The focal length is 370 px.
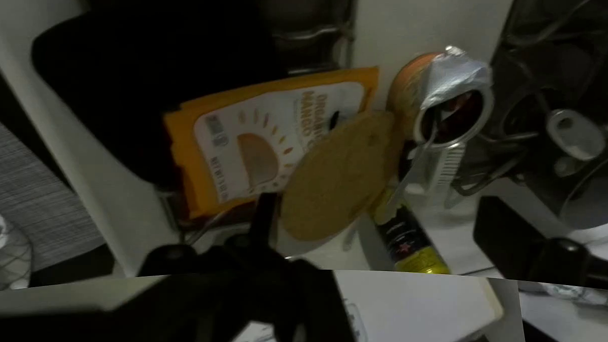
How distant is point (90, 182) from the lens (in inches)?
15.18

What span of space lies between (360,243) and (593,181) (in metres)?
0.304

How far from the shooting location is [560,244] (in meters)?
0.114

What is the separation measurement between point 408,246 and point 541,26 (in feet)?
0.926

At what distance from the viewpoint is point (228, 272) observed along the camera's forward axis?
0.111m

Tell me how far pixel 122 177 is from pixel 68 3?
17.9 cm

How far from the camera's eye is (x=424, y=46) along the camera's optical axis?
37.5 centimetres

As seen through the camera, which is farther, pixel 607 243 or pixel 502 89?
pixel 607 243

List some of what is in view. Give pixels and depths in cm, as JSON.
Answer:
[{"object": "wooden coaster", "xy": [337, 179], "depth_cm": 39.9}, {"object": "orange bag", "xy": [264, 148], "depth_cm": 32.0}]

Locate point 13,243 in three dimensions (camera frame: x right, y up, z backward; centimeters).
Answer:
(-47.9, -12.0, -61.4)

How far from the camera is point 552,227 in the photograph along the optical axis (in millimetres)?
595

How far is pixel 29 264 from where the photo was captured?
66.1 cm

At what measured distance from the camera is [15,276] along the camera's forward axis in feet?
2.125

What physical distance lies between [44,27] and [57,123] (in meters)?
0.087

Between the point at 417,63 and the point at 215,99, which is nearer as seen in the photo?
the point at 215,99

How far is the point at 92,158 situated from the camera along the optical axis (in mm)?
366

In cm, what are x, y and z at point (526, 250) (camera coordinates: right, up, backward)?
(7.6, -2.7, -12.5)

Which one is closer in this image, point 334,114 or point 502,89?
point 334,114
